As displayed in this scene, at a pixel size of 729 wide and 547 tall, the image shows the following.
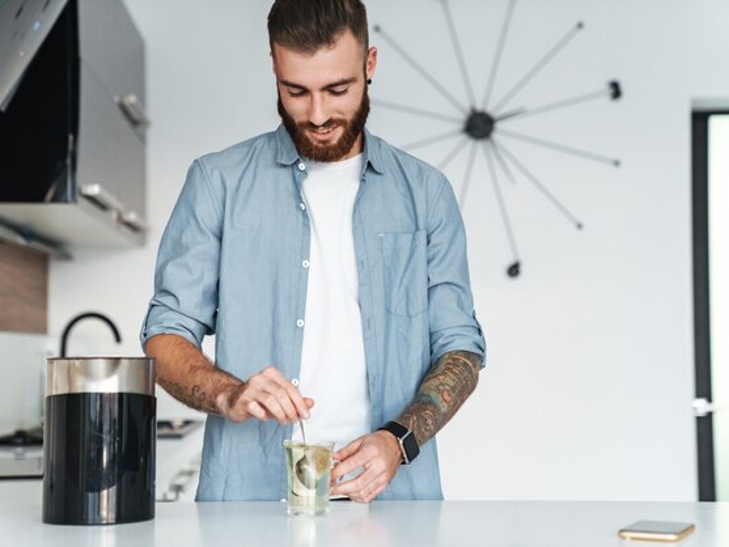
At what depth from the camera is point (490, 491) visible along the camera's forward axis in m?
3.85

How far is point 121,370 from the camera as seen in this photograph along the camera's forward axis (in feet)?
4.51

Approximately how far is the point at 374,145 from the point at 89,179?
49.5 inches

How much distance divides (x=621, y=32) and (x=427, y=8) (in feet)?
2.36

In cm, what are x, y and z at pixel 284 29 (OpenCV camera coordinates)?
(-13, -40, 179)

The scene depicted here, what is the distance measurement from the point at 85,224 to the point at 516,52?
1.72m

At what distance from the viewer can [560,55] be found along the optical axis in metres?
3.97

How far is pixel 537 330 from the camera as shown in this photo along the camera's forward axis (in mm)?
3907

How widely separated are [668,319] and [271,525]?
112 inches

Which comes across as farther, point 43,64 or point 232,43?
point 232,43

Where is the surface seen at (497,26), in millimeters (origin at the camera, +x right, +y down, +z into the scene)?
(491, -907, 3978)

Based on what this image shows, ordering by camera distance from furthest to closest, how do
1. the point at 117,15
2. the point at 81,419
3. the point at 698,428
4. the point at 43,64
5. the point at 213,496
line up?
the point at 698,428 > the point at 117,15 > the point at 43,64 > the point at 213,496 > the point at 81,419

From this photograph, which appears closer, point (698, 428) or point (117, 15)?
point (117, 15)

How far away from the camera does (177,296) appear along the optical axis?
1797mm

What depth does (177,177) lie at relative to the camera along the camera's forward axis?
3894 millimetres

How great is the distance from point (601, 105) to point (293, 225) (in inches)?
92.6

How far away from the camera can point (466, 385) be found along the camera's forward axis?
1827mm

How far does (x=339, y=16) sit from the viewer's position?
71.2 inches

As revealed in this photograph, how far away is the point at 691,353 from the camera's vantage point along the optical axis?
12.8 feet

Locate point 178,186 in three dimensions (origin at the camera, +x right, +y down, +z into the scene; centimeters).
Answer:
(-67, -31, 388)

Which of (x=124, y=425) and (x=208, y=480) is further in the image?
(x=208, y=480)

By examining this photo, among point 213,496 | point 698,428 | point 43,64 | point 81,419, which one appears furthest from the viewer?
point 698,428

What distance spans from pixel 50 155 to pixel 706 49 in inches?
95.9
